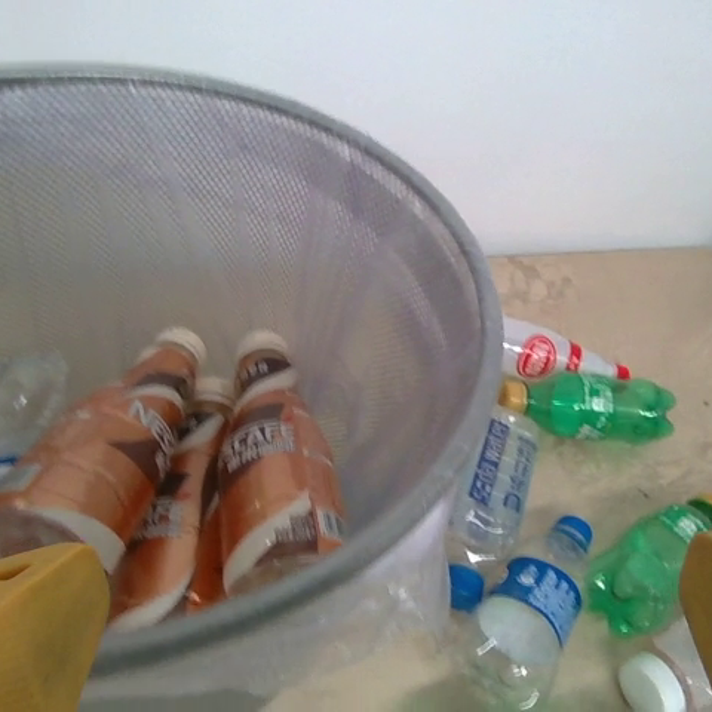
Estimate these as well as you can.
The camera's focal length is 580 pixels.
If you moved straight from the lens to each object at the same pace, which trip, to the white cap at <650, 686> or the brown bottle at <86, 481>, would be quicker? The brown bottle.
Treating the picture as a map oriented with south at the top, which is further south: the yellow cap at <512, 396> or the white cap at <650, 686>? The yellow cap.
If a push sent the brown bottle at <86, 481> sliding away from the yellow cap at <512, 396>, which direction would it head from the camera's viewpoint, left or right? Left.
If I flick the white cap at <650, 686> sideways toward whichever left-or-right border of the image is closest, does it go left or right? Right.
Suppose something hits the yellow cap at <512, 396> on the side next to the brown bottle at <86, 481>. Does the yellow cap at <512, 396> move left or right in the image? Right.
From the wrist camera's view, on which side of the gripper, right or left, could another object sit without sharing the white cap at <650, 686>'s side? Left.
